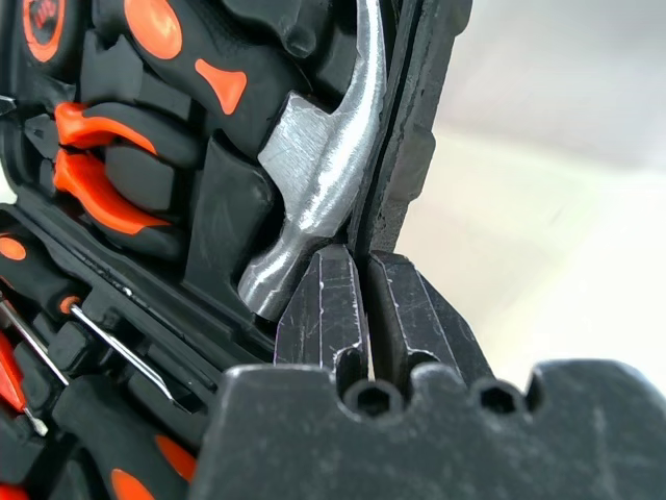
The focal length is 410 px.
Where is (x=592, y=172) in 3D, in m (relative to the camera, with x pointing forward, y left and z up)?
(0.213, -0.136, 0.040)

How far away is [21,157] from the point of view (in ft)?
0.61

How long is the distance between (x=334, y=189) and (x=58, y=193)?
0.12 meters

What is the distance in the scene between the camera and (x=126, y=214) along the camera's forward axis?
123 mm

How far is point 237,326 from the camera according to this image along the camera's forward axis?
10.8 cm

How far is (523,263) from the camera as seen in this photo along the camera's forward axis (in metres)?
0.20

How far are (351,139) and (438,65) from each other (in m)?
0.02

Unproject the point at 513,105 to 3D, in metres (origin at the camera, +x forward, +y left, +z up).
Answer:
(0.253, -0.113, 0.089)

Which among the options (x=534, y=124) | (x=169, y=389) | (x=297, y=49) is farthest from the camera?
(x=534, y=124)

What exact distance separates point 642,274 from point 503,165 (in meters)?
0.09

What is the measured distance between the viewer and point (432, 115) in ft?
0.27

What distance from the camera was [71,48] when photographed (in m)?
0.16

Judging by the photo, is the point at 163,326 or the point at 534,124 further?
the point at 534,124

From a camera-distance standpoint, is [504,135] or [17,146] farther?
[504,135]

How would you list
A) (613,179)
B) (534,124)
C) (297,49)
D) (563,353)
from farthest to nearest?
(534,124)
(613,179)
(563,353)
(297,49)

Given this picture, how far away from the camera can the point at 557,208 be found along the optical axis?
20.6cm

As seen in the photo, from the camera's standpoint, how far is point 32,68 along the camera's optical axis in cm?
18.4

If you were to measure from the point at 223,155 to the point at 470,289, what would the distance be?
0.460 ft

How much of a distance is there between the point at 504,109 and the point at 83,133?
229 millimetres

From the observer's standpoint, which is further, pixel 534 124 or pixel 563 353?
pixel 534 124

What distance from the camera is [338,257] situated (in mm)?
76

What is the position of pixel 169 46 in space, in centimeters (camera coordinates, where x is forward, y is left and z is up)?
(13.1, 5.2, 6.5)
